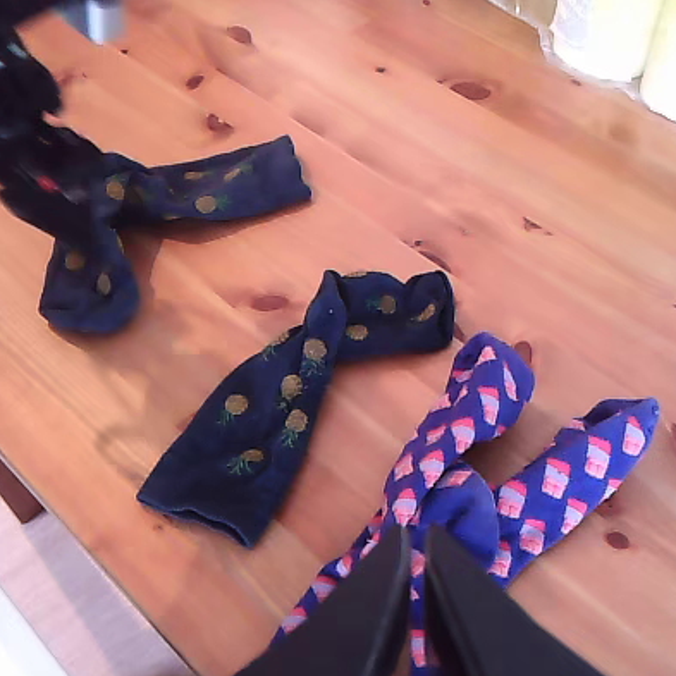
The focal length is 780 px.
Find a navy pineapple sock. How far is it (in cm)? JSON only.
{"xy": [226, 475], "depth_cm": 46.7}
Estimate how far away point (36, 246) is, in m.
0.596
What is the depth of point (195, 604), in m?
0.435
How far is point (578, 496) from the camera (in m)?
0.453
